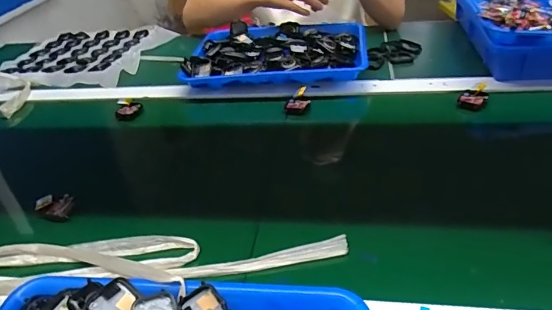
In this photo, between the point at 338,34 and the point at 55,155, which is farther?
the point at 55,155

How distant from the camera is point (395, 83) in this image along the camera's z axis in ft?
2.30

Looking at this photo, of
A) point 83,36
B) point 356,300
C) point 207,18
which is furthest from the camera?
point 83,36

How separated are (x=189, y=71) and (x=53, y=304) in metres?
0.47

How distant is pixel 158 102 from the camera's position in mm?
737

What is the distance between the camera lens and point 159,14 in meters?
2.51

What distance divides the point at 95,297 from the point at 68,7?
2002 mm

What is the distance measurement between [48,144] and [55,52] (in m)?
0.21

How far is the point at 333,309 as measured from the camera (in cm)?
35.8

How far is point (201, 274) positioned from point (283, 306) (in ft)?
0.31

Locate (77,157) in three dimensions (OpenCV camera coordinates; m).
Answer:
(-0.504, 0.005, 1.062)

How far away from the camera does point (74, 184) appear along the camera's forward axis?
1.08 metres

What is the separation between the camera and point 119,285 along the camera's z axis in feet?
1.23

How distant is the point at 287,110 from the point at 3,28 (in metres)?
1.54

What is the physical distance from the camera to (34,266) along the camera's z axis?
0.46 meters

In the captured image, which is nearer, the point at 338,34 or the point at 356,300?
the point at 356,300

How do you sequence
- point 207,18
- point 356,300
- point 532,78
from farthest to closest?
point 207,18, point 532,78, point 356,300

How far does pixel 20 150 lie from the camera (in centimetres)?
94.0

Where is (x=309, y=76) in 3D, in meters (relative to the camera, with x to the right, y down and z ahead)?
(0.055, -0.131, 0.695)

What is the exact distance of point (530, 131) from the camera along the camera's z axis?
665mm

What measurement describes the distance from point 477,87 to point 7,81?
87.1cm

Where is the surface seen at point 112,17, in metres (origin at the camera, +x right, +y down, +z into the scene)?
(-0.874, -0.733, 2.238)
